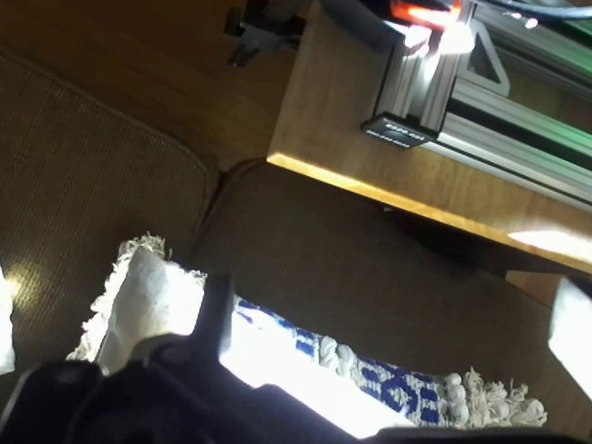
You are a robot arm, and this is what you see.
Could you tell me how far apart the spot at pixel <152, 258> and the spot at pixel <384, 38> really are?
They're about 19.2 centimeters apart.
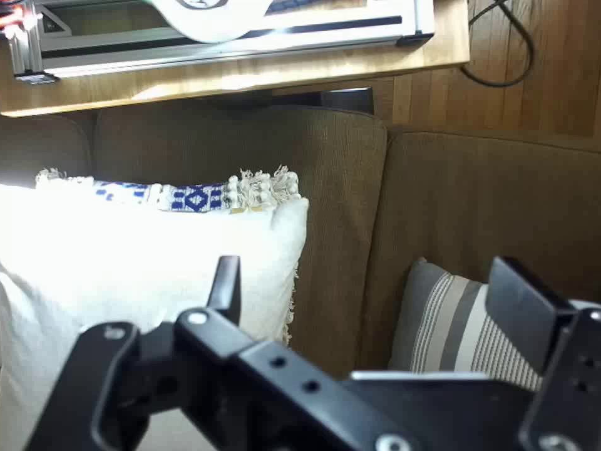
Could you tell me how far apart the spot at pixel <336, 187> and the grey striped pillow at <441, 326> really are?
They're about 30.3 centimeters apart.
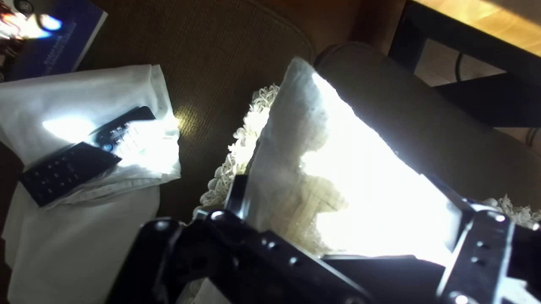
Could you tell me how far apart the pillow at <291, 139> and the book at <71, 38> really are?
They're about 35.7 centimeters apart.
